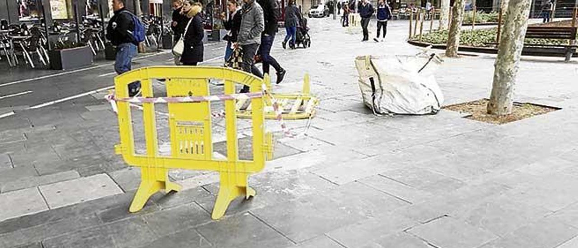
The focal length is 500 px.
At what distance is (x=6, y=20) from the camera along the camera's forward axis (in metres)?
16.2

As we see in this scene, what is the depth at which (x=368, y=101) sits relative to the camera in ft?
22.8

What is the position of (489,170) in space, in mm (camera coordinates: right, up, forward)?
(1821, -424, 4516)

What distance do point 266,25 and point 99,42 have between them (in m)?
9.72

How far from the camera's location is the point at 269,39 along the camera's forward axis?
8.17m

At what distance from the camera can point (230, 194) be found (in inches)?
148

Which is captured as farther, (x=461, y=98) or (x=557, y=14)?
(x=557, y=14)

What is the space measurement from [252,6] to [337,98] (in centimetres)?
195

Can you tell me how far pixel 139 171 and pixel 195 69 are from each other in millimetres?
1468

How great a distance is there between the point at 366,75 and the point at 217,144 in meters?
2.51

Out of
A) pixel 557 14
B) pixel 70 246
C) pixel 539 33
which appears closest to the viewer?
pixel 70 246

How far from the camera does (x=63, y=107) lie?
24.6ft

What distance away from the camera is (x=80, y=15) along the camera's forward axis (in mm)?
18625

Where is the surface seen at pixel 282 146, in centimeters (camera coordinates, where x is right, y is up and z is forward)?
(-8, -24, 539)

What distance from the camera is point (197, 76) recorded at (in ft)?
12.0

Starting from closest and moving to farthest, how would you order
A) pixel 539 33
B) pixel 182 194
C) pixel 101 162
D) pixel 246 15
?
pixel 182 194 → pixel 101 162 → pixel 246 15 → pixel 539 33

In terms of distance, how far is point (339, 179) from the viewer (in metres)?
4.36

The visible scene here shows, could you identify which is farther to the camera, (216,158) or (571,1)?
(571,1)

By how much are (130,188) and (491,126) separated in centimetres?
430

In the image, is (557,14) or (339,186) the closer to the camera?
(339,186)

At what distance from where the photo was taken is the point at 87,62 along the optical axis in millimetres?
12156

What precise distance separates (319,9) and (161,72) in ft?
129

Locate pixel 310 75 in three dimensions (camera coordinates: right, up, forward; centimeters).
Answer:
(45, 100, 1021)
